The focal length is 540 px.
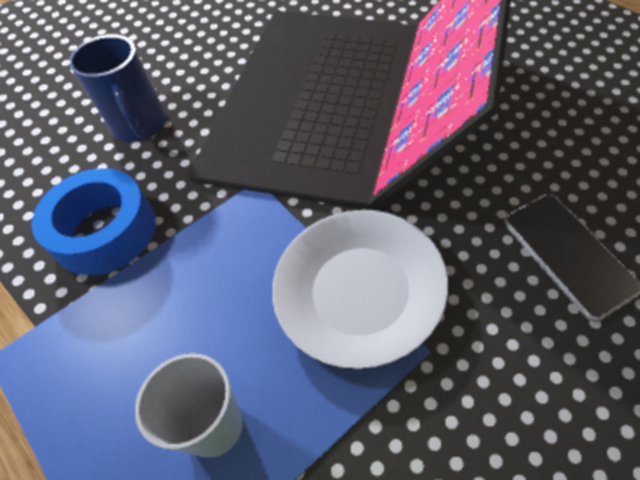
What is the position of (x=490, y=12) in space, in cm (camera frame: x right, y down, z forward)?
(18.6, -24.9, 56.0)

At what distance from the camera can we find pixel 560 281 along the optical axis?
0.559 m

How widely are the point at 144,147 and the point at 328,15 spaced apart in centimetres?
35.1

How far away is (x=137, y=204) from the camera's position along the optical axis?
63.2cm

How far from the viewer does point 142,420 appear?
0.457m

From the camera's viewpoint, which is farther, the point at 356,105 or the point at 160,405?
the point at 356,105

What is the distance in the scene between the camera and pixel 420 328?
1.771 ft

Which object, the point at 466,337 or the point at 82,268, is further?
the point at 82,268

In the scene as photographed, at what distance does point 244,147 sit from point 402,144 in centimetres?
21.1

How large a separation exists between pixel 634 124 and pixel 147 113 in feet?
2.103

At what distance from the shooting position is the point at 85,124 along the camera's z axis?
782 millimetres

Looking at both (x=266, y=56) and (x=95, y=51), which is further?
(x=266, y=56)

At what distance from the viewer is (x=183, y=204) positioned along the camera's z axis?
2.252 feet

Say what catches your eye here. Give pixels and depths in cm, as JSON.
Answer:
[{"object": "phone", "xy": [573, 257], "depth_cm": 57.2}, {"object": "mug", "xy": [120, 87], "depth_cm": 66.9}, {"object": "laptop", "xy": [364, 93], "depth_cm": 73.8}]

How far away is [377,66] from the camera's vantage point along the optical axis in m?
0.767

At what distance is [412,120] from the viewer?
632 mm

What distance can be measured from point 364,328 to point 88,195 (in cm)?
36.5

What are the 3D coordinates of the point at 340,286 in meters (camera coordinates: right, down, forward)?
(0.024, 0.049, 0.592)
